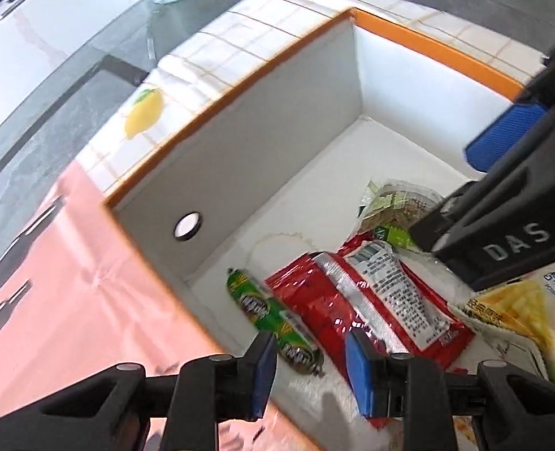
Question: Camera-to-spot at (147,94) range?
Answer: 0.431 meters

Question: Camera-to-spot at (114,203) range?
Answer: 0.223 meters

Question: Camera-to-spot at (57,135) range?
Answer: 1.134 meters

